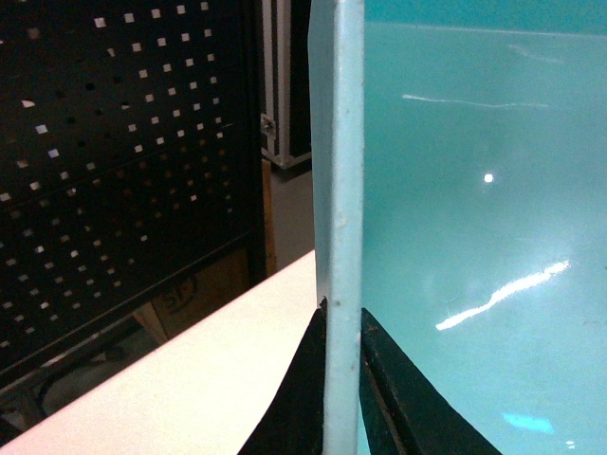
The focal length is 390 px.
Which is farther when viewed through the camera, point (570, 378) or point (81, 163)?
point (81, 163)

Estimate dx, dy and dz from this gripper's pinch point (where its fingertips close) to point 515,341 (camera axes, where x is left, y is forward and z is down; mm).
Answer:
(-79, 66, 23)

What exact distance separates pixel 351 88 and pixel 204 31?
1.962 ft

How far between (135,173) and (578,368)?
0.613m

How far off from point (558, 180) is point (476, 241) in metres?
0.048

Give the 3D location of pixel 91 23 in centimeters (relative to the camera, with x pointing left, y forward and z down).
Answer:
(26.6, 46.1, -25.7)

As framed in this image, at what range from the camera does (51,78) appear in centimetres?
46.1

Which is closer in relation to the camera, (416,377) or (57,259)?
(416,377)

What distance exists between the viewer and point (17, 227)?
524mm

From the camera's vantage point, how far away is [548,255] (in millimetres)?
172

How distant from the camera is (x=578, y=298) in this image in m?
0.171

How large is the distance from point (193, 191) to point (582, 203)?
0.642m

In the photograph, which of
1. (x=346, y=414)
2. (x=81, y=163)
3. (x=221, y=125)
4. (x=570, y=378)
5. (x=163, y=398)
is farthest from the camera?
(x=221, y=125)

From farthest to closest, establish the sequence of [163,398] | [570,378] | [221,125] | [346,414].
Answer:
[221,125]
[163,398]
[570,378]
[346,414]

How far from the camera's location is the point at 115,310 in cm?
72.9

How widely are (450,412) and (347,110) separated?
0.055 m

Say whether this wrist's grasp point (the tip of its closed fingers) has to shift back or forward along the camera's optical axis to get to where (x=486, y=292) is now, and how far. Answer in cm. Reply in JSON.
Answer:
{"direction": "forward", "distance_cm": 6.8}

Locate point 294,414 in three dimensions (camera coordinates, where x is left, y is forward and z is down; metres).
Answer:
(0.003, 0.066, 0.031)

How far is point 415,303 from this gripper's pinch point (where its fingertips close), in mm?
71

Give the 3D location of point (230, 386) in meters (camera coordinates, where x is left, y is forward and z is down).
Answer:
(0.094, 0.438, 0.170)

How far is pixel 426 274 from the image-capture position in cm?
16.5

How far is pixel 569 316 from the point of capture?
0.557 ft

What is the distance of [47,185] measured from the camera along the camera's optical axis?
524 millimetres

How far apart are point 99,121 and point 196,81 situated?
0.520 feet

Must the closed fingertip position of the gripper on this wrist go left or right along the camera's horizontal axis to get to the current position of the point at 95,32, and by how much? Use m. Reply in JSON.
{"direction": "left", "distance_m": 0.275}

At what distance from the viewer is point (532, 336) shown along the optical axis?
0.550ft

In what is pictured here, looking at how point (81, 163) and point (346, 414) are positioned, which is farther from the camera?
point (81, 163)
